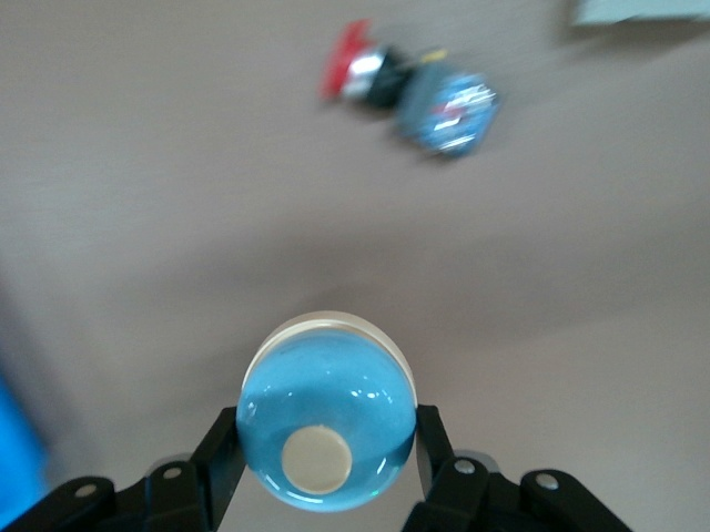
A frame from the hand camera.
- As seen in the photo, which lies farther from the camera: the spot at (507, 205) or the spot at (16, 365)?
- Of the spot at (507, 205) and the spot at (16, 365), the more distant from the viewpoint is the spot at (16, 365).
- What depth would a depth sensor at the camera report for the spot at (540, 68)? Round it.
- From the look of it, the spot at (540, 68) is 9 inches from the camera.
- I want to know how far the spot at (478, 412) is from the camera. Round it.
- From the viewpoint of this photo, the spot at (478, 412) is 11 inches away.
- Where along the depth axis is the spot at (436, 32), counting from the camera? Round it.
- The spot at (436, 32) is at a depth of 9 inches.
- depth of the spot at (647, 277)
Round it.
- The estimated depth of the spot at (647, 277) from the camera is 10 inches.
